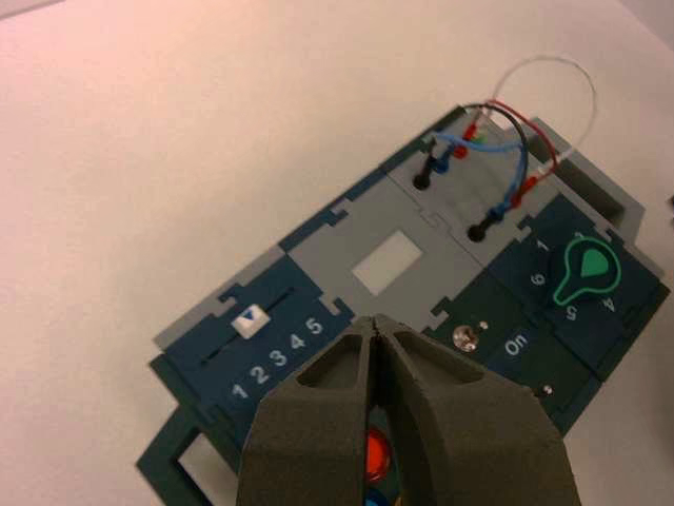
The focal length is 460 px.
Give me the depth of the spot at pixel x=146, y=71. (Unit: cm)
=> 44.7 cm.
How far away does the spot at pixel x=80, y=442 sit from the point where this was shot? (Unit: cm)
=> I'd estimate 32.1 cm.
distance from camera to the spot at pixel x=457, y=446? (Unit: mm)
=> Maybe 70 mm.
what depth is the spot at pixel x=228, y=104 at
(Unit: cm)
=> It's 44.4 cm away.
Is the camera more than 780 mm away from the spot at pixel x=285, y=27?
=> No.
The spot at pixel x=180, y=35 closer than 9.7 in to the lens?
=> No.
